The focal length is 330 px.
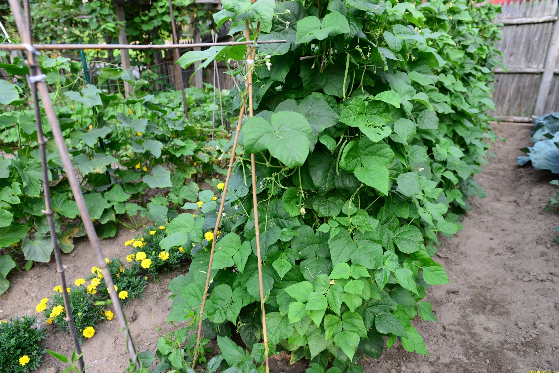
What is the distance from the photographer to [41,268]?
2576 mm

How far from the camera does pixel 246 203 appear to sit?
1640mm

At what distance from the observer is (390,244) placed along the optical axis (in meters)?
1.61

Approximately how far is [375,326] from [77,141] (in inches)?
98.5

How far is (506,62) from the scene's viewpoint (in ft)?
24.6

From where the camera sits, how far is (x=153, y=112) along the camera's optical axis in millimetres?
3168

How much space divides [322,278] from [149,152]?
7.56 feet

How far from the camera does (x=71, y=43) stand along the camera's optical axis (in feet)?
26.2

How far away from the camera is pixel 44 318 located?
2.13 metres

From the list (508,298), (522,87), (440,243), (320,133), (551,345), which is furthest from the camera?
(522,87)

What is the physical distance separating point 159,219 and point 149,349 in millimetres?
1156

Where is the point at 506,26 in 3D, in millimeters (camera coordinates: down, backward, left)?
(-3508, -7294, -4959)

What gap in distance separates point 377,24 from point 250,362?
163cm

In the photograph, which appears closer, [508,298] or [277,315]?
[277,315]

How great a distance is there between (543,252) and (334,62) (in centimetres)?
281

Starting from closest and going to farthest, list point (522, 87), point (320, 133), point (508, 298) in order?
point (320, 133) → point (508, 298) → point (522, 87)

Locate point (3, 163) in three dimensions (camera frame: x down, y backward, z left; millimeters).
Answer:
(-156, -2233, 1879)

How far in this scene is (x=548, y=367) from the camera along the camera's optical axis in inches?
76.5

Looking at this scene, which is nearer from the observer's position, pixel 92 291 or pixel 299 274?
pixel 299 274

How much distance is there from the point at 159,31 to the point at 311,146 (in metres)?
7.71

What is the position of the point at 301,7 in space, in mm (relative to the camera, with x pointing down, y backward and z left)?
(-743, -1373, -90)

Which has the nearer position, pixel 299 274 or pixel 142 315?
pixel 299 274

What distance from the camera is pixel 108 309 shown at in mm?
2209
